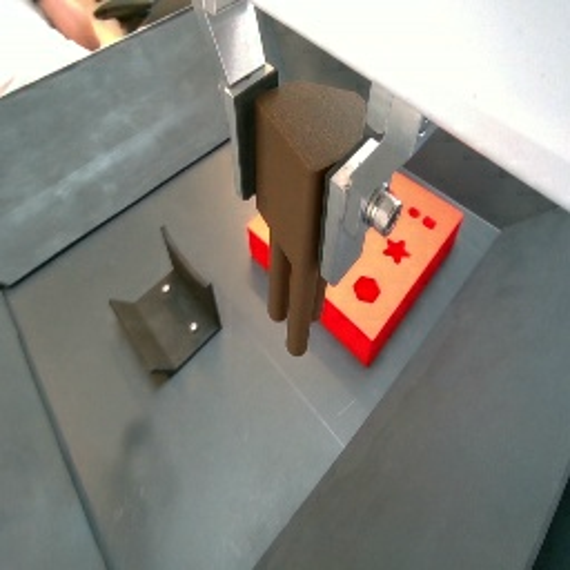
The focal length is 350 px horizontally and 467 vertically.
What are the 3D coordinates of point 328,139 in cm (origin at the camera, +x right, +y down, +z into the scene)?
(1.7, -3.8, 12.0)

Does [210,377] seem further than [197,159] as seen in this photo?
No

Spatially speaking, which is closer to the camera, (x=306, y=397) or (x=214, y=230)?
(x=306, y=397)

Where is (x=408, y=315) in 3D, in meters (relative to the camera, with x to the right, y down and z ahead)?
(0.184, 0.032, 0.490)

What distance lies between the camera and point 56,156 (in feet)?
1.95

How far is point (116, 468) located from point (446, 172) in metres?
0.60

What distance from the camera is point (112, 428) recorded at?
0.43 meters

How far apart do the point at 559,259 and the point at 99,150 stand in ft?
2.32

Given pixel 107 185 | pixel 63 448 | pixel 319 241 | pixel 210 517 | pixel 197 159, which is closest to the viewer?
pixel 319 241

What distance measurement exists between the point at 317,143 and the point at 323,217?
0.02m

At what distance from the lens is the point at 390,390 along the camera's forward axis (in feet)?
1.39

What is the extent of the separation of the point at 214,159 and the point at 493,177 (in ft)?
1.63

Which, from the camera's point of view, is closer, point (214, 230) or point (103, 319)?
point (103, 319)

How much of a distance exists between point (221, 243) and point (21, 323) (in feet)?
1.04

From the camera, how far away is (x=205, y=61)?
71.5cm

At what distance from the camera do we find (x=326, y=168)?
113 mm

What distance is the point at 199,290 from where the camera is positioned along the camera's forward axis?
18.85 inches

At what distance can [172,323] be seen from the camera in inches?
19.60

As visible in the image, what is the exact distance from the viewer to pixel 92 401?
453 millimetres

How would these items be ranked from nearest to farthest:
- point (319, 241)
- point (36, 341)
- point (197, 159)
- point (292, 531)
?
point (319, 241) < point (292, 531) < point (36, 341) < point (197, 159)

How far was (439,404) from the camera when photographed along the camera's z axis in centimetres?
34.9

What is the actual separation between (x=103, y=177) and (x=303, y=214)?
61.1 centimetres

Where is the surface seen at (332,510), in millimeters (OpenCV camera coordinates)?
(52, 164, 333)
